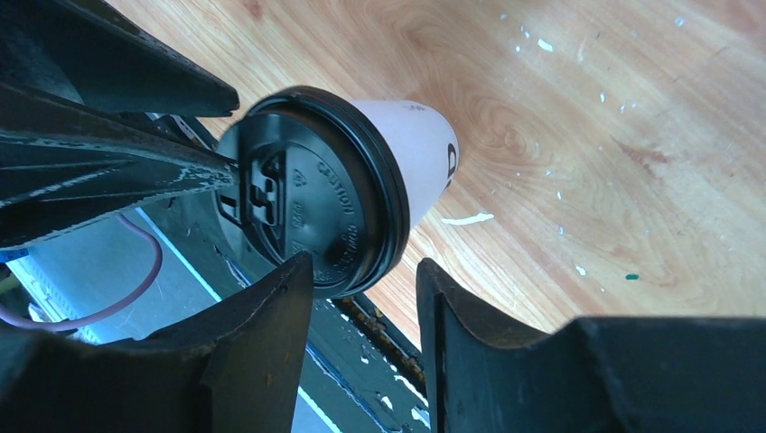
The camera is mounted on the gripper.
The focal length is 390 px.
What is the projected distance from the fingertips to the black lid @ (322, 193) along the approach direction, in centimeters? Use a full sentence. The black lid @ (322, 193) lies ahead of the gripper tips, along the gripper axis, by 1.4 centimeters.
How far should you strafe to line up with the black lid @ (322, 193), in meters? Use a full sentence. The lateral offset of the black lid @ (322, 193) from the gripper fingertips is 0.014 meters left.
